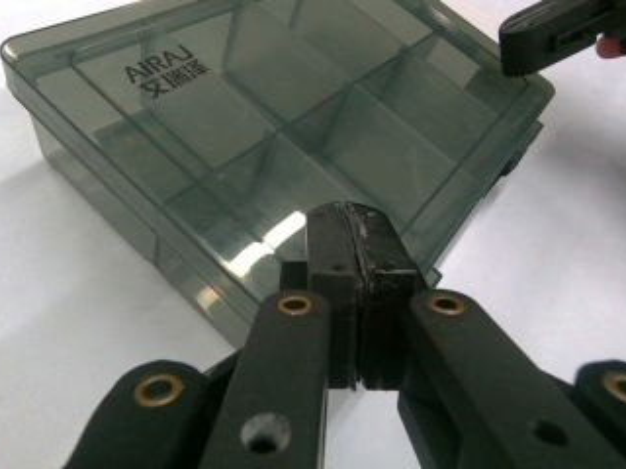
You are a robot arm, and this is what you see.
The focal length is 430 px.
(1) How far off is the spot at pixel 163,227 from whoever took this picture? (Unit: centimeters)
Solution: 11.6 cm
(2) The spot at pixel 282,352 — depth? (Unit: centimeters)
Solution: 6.3 cm
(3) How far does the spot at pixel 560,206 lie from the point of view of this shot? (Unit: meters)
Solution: 0.245 m
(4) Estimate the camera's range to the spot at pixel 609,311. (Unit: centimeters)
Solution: 21.1 cm
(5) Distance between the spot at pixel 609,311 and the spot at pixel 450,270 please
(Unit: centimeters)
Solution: 8.8 cm
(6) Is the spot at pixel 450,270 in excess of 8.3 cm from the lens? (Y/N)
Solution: Y
